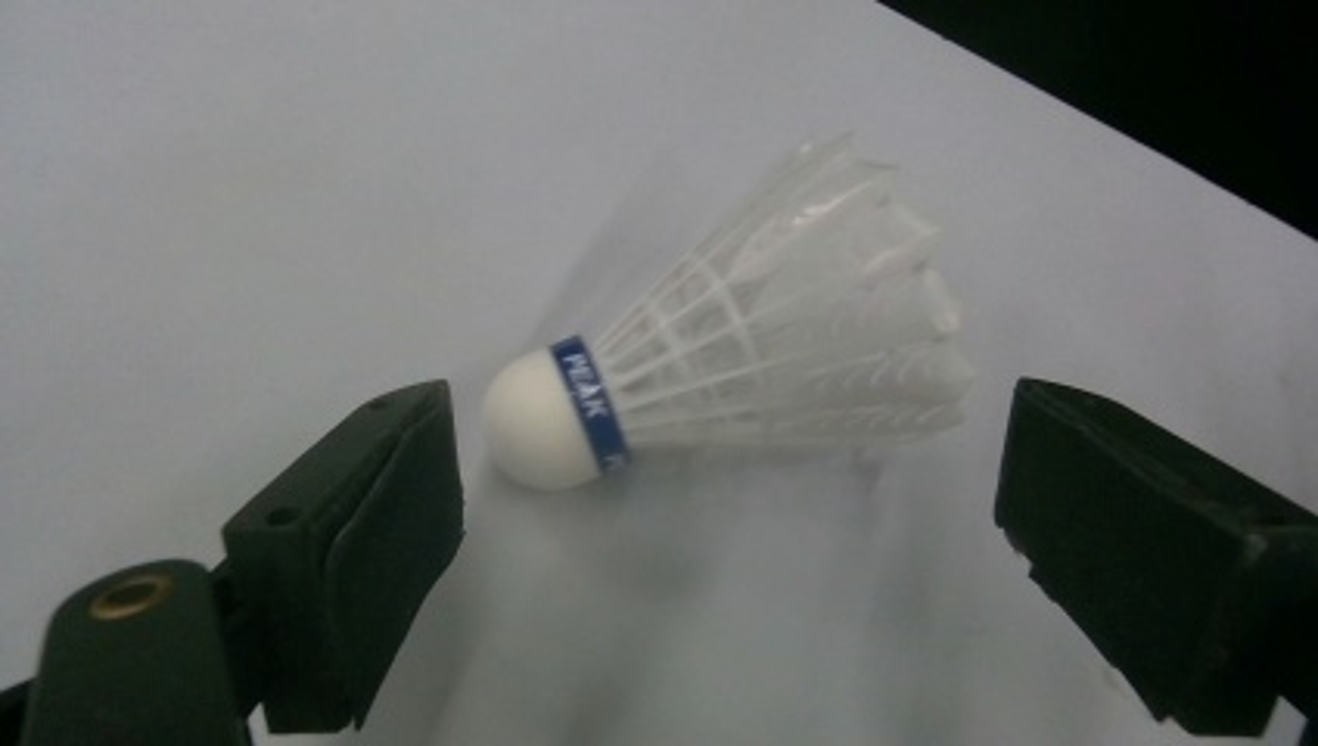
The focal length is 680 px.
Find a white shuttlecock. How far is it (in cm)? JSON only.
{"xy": [781, 349], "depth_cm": 11.2}
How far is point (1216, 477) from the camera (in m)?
0.069
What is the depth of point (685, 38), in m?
0.213
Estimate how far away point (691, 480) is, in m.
0.141
